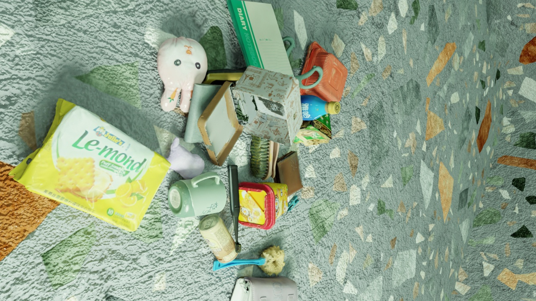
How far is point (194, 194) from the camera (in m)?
0.799
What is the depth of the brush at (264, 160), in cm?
101.2
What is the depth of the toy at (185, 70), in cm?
81.6
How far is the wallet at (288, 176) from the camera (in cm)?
111.3
